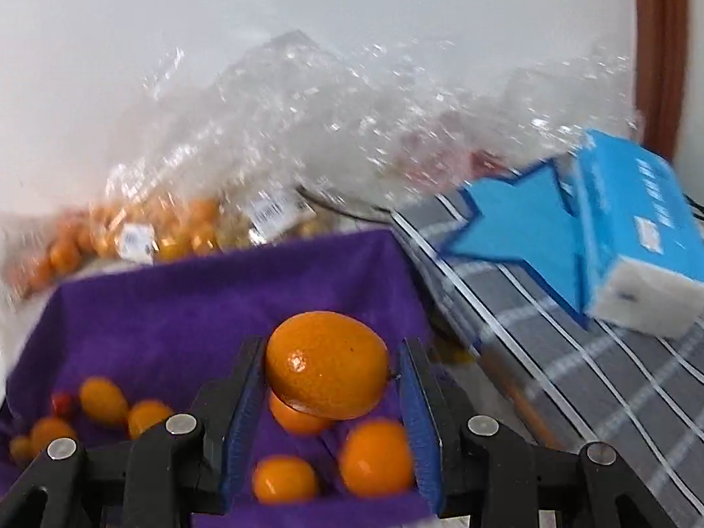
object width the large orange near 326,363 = 0.034 m
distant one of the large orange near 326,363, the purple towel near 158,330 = The purple towel
